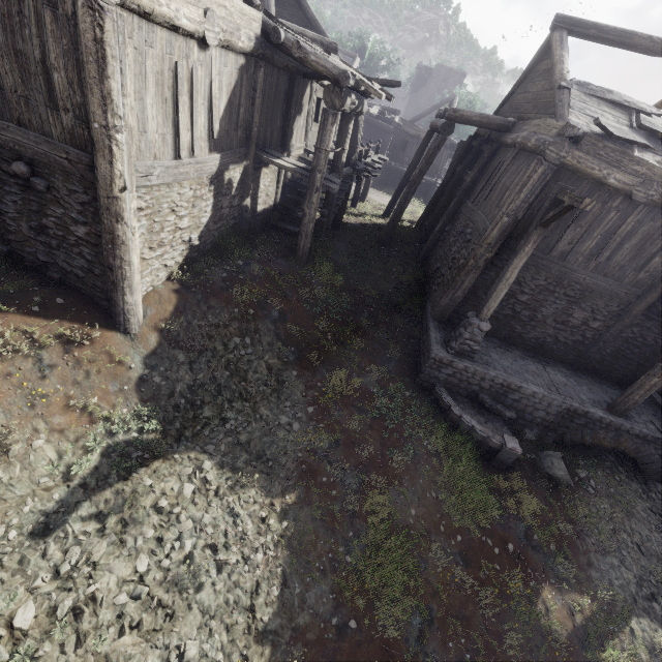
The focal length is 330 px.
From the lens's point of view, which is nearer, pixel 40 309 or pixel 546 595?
pixel 40 309

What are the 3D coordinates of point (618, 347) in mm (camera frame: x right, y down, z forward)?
(9343, 522, 10773)

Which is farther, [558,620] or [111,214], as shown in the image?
[558,620]

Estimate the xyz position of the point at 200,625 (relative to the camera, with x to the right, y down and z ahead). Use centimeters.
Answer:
(-198, 446, 502)

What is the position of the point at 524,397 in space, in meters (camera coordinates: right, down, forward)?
(5.45, 1.88, 9.30)

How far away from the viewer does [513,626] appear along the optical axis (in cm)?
622

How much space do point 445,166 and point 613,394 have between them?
106 feet

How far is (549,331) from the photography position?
1091 centimetres

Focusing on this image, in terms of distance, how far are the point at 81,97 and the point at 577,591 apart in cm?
1289

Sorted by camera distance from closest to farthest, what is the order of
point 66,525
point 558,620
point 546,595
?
point 66,525 → point 558,620 → point 546,595

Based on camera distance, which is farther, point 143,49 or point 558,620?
point 558,620

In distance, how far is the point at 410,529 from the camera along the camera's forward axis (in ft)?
22.8

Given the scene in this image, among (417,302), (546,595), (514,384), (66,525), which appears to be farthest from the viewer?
(417,302)

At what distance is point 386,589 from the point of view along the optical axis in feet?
18.8

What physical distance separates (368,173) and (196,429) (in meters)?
14.3

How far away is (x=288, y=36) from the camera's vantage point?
8.09 meters

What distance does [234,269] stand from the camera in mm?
9109

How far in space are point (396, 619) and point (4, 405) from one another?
7301 mm

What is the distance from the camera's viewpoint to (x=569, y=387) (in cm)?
1014

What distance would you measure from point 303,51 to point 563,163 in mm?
7137

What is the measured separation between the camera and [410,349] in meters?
10.9

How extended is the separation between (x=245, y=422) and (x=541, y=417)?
27.0 feet

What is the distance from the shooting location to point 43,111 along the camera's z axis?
201 inches
